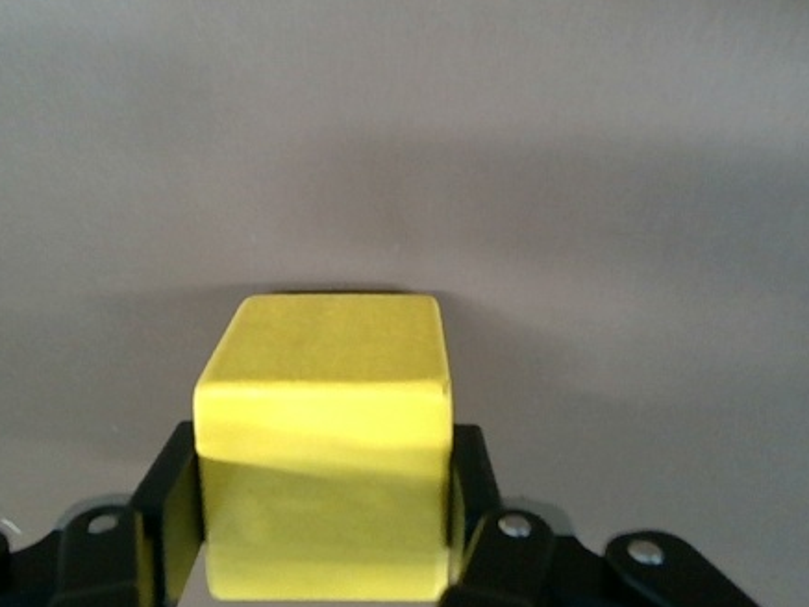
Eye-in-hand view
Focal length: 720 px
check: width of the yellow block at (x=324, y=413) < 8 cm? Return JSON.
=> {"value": true}
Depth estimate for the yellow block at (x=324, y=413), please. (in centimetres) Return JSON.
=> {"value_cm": 13.5}
